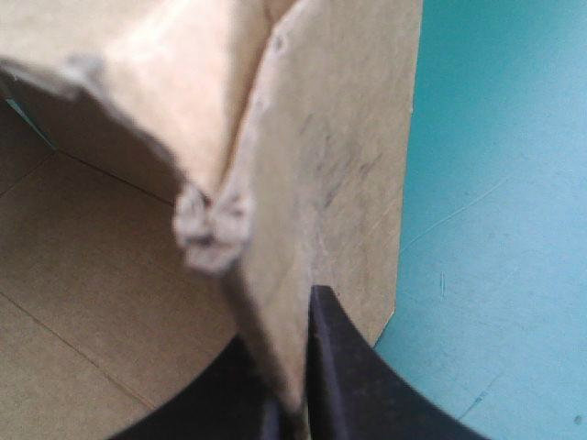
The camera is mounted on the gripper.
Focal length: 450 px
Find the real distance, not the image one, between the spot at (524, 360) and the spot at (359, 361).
0.159m
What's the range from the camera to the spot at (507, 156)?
0.262m
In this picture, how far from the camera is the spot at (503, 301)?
0.220m
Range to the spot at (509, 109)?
0.280m
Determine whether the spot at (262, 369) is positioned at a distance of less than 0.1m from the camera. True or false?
true
